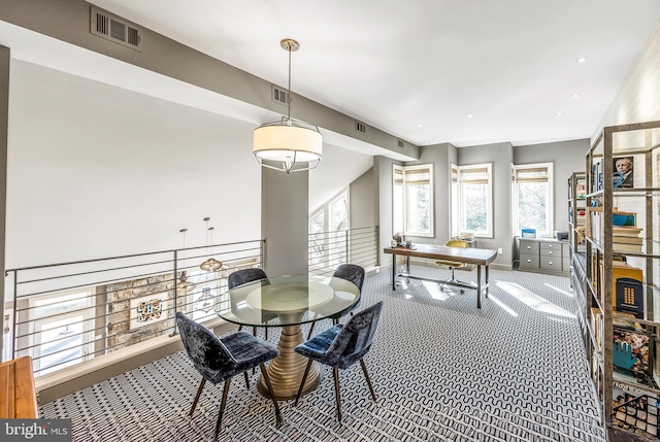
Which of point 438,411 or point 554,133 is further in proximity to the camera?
point 554,133

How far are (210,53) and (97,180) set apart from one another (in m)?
2.38

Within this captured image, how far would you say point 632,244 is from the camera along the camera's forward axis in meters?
1.80

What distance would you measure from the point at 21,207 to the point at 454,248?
19.1 feet

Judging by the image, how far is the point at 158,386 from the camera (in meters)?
2.36

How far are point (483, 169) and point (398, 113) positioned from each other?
11.0 feet

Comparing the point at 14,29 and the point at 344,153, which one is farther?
the point at 344,153

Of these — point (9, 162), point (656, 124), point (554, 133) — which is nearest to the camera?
point (656, 124)

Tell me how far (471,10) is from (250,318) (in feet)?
8.57

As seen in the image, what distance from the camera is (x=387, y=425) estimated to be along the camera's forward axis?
194cm

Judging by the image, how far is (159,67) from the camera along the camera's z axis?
230 centimetres

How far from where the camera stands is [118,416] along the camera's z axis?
2025mm

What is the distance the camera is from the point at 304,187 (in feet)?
13.3

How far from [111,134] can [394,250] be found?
404 centimetres

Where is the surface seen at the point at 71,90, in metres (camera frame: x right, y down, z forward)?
(-2.35, -1.19, 2.68)

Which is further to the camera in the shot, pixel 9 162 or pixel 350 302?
pixel 9 162

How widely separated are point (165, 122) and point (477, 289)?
4.50m

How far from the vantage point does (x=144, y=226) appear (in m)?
4.79

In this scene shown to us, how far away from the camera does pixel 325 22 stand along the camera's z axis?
2133 millimetres

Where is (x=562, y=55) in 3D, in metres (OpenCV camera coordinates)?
(2.07, -1.48, 2.62)

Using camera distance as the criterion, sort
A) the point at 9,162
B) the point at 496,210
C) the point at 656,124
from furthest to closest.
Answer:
the point at 496,210 → the point at 9,162 → the point at 656,124

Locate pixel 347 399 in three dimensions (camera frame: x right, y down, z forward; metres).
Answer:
(0.13, 1.33, 2.20)

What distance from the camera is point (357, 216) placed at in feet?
24.6
